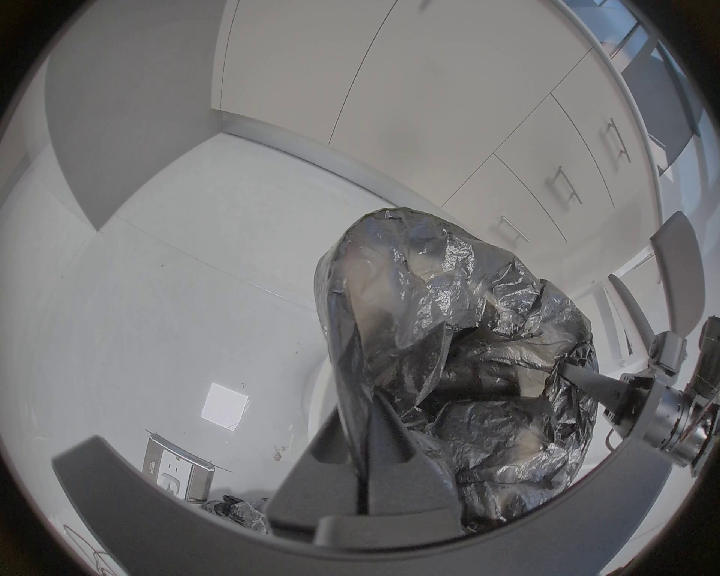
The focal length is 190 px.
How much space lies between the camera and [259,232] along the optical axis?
1.286 ft

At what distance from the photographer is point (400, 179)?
510 millimetres

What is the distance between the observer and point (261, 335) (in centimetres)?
30.8

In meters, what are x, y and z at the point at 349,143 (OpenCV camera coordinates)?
(-0.025, -0.394, 0.448)

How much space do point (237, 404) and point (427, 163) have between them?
2.186 ft

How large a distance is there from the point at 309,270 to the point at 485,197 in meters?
0.53

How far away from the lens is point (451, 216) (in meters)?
0.57

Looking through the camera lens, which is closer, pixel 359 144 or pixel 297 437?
pixel 297 437

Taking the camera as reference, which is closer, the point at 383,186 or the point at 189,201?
the point at 189,201

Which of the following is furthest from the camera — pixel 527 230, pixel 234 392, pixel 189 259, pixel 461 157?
pixel 527 230

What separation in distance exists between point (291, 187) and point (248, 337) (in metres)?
0.41

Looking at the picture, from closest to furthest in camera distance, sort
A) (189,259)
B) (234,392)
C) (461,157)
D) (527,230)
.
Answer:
(234,392)
(189,259)
(461,157)
(527,230)

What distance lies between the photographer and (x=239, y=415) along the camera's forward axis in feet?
0.77

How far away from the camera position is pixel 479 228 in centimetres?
56.5

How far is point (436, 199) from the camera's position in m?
0.53

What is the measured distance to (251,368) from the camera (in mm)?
277

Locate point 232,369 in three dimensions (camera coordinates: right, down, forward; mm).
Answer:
(-201, 129, 263)

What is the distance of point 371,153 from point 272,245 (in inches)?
14.12

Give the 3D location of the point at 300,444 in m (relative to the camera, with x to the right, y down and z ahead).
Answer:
(-0.092, 0.248, 0.251)

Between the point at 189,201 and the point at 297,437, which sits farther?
the point at 189,201

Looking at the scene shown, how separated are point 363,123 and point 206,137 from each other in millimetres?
518

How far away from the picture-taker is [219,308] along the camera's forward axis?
0.969ft

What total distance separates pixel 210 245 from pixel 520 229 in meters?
0.86
